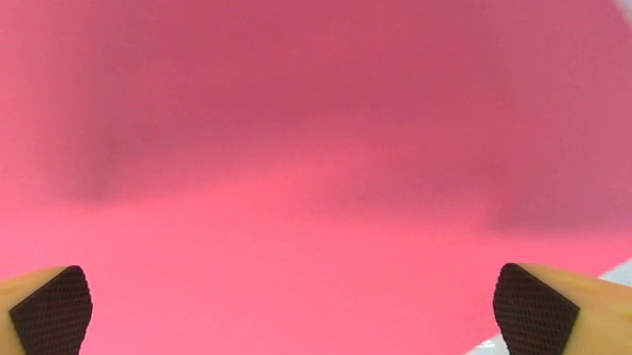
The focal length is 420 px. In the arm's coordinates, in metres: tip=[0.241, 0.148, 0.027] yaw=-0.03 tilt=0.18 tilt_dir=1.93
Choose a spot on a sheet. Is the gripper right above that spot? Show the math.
Sheet: at (290, 83)
Spot straight below the gripper: (296, 235)
Gap right in the picture ≈ -0.001 m
Gap up in the picture ≈ 0.041 m
Picture right, in the arm's axes = (cos(yaw), sin(yaw)) = (cos(-0.03), sin(-0.03)) = (1.000, -0.030)
Picture up, in the arm's axes = (-sin(yaw), cos(yaw)) = (0.030, 1.000)
Move = gap right · picture right + gap up · picture up = -0.001 · (1.000, -0.030) + 0.041 · (0.030, 1.000) = (0.000, 0.041) m
New position = tip + move = (0.241, 0.148) + (0.000, 0.041) = (0.241, 0.189) m
Distance to move = √(0.000² + 0.041²) = 0.041 m
Lined up (within 0.02 m)? 0.041 ≥ 0.02, so no
